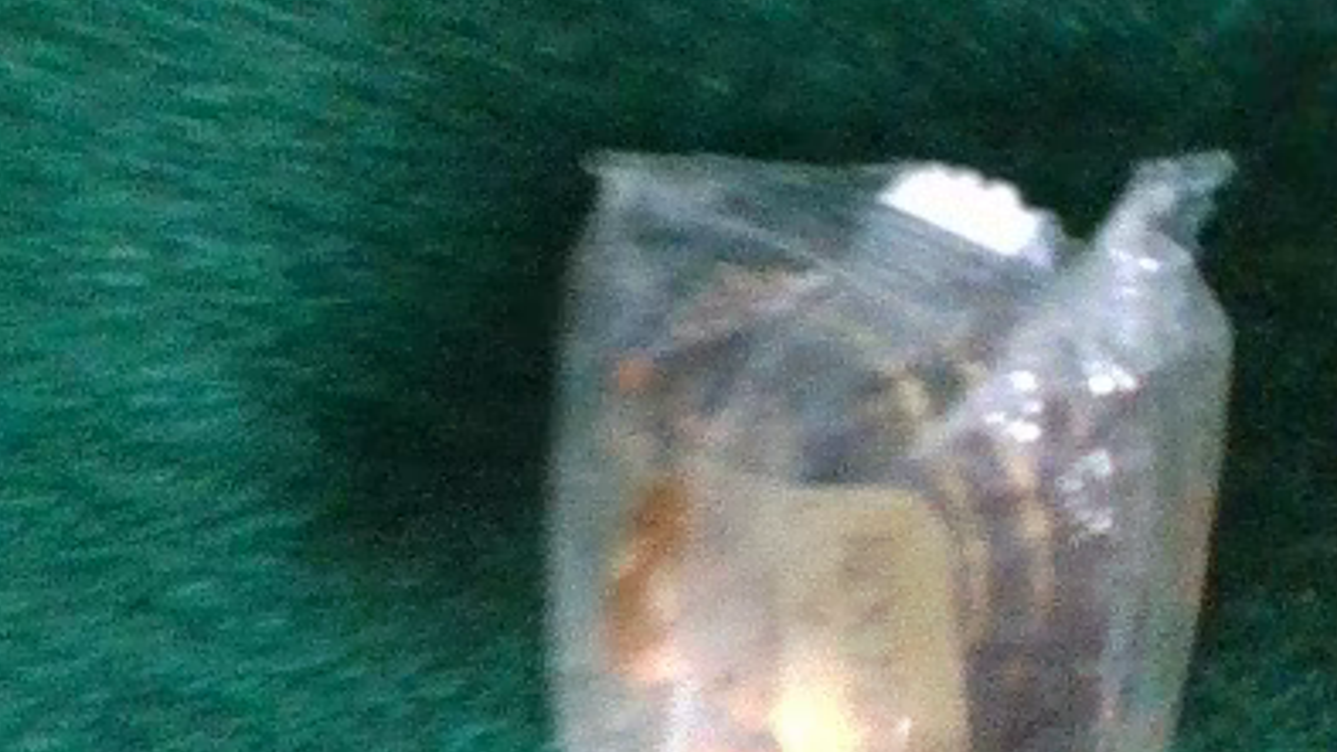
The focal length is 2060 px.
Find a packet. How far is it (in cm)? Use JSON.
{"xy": [893, 433], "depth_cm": 12.7}
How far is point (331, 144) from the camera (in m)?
0.160
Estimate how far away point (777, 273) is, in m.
0.139
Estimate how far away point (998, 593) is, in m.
0.128
